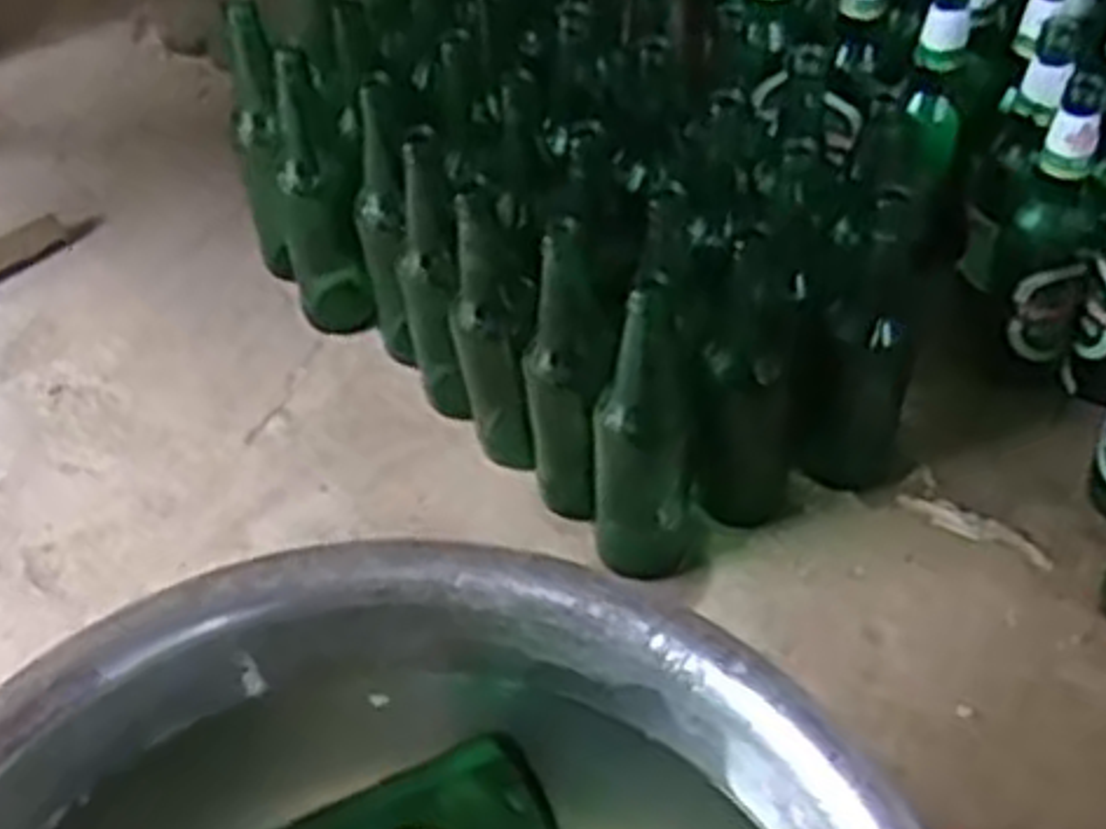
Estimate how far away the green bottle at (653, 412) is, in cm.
93.8
